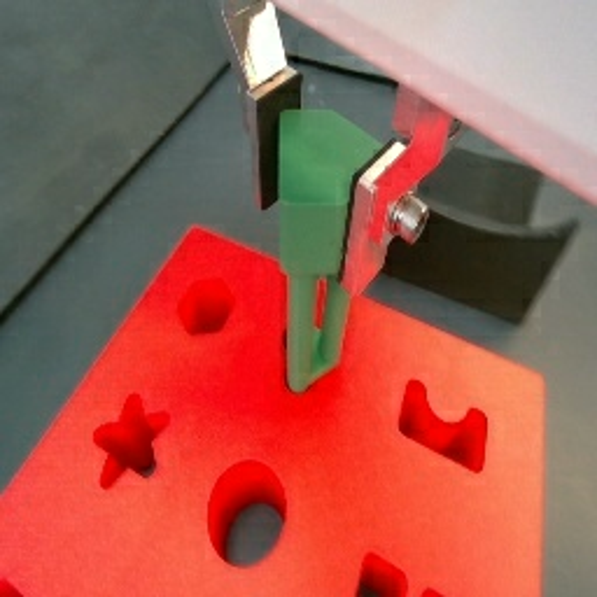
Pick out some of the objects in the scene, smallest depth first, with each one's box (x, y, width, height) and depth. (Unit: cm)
red shape sorter board: [0, 229, 543, 368]; 17.6 cm
black curved plastic part: [385, 149, 193, 173]; 25.4 cm

